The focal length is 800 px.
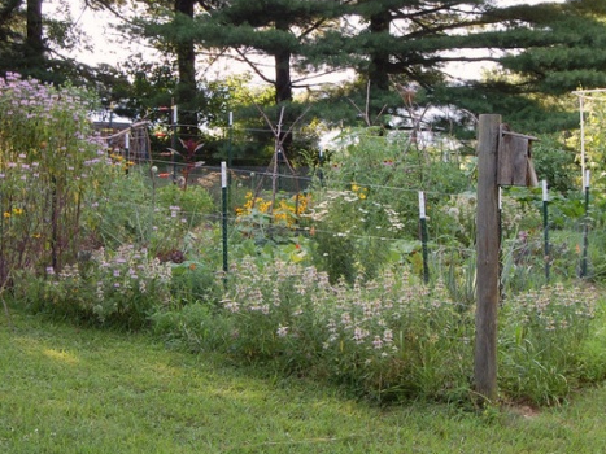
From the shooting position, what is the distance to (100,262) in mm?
5942

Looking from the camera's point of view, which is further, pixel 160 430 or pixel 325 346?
pixel 325 346

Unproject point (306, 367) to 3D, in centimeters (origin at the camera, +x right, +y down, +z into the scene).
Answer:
(2, 84, 479)

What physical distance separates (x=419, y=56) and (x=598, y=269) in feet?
35.7

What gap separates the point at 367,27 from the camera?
17.3 metres

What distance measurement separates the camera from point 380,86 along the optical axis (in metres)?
17.7

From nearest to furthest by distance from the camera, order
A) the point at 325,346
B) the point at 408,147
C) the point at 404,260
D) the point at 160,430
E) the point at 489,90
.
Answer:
the point at 160,430, the point at 325,346, the point at 404,260, the point at 408,147, the point at 489,90

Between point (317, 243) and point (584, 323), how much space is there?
191cm

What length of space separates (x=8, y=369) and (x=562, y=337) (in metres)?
3.25

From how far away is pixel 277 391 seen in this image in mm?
4538

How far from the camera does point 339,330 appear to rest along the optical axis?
4.57 meters

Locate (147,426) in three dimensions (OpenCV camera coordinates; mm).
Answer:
(-765, 979, 3923)

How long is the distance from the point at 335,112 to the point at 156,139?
4455mm

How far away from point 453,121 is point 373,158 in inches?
343

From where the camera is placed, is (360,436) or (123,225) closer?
(360,436)

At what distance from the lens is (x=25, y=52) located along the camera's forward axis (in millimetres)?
18782

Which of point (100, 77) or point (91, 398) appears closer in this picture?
point (91, 398)

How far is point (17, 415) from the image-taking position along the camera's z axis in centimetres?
389

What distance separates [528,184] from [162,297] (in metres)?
2.85

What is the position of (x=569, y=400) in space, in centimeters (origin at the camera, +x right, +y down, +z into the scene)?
(149, 97, 457)

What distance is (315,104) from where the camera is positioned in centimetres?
1622

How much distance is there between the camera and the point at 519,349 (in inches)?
186

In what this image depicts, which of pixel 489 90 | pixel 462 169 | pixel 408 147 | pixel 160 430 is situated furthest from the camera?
pixel 489 90
